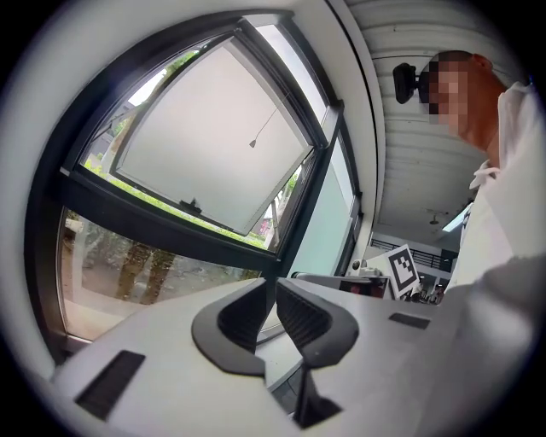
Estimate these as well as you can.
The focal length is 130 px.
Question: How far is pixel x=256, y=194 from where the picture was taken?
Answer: approx. 78.9 cm

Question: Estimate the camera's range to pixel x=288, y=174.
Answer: approx. 83.7 cm

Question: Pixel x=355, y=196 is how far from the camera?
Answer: approx. 221.1 cm

